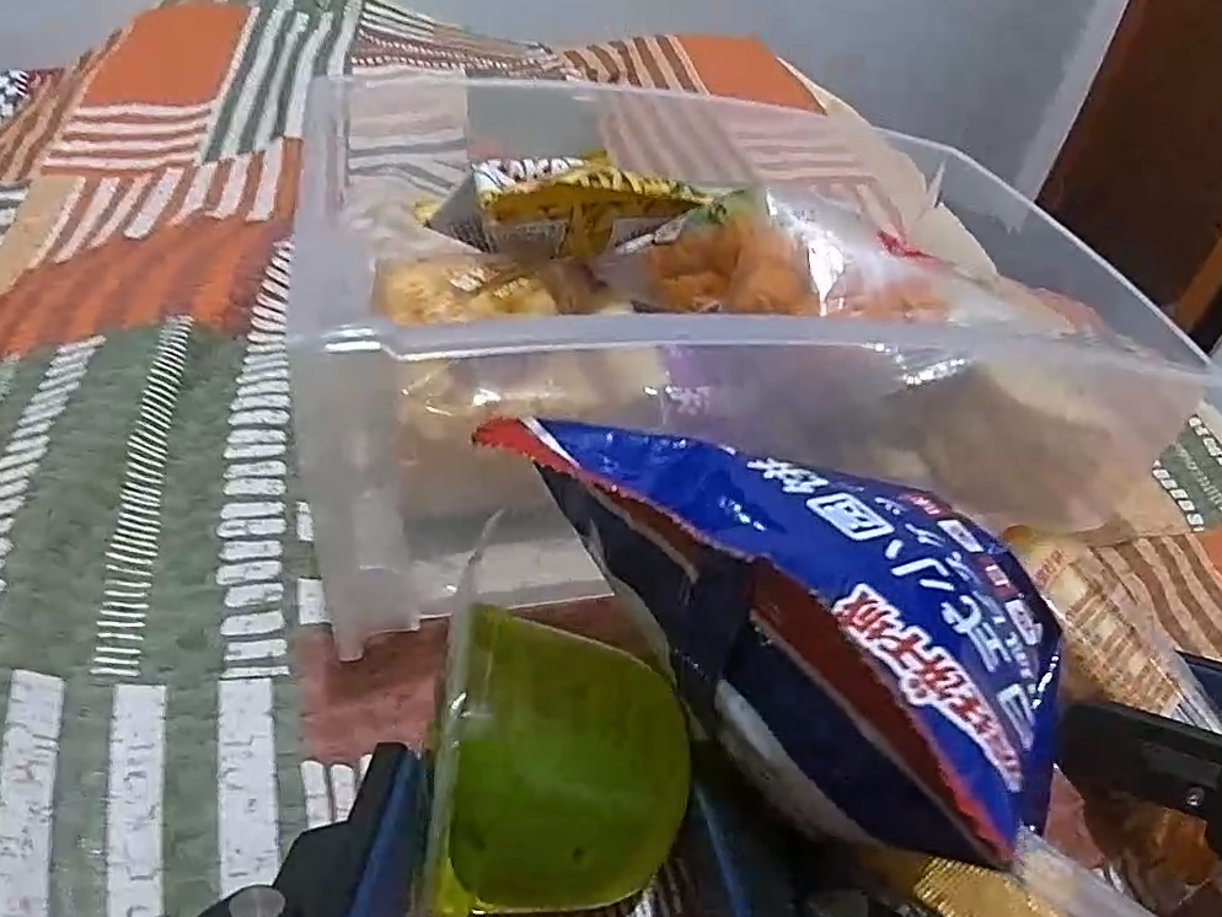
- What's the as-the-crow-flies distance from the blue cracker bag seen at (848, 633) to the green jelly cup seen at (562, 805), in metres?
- 0.045 m
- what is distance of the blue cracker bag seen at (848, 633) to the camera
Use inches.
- 3.0 in
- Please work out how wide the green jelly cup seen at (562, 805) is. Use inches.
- 1.4 in
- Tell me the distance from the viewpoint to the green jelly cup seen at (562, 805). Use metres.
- 0.099 m
